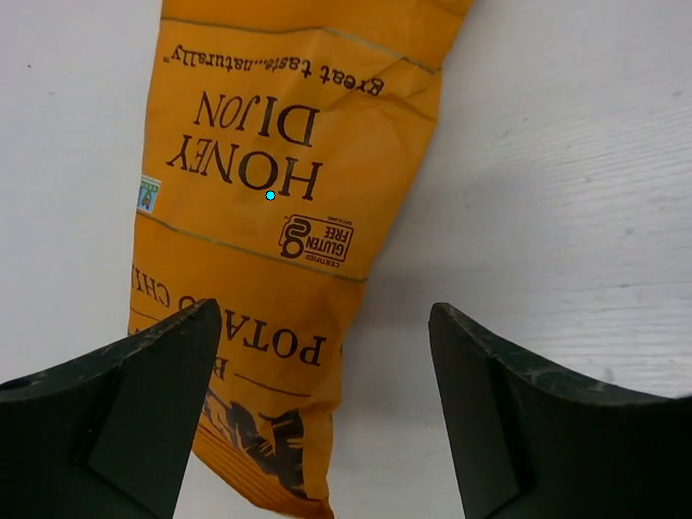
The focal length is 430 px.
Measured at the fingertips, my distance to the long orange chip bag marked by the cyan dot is 6.9 cm.
